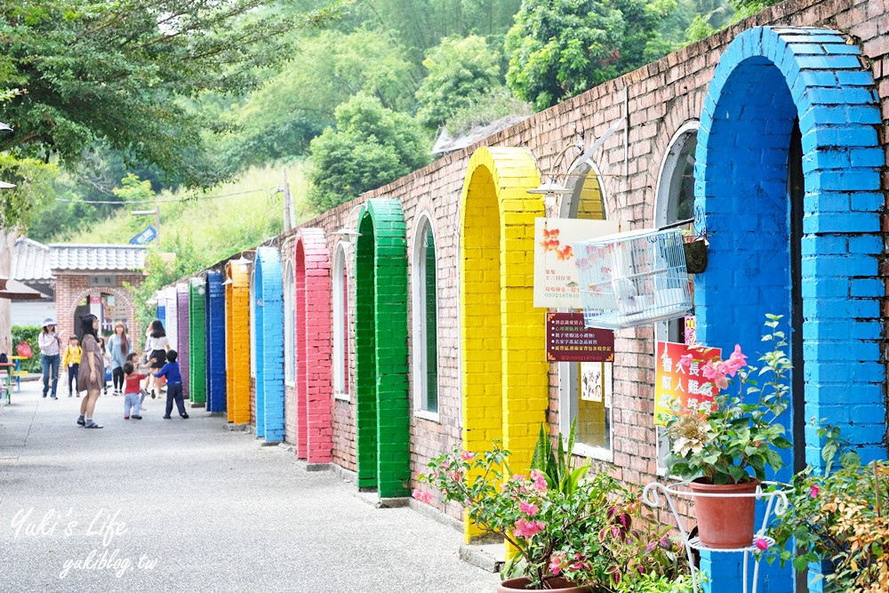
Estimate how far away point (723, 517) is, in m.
4.898
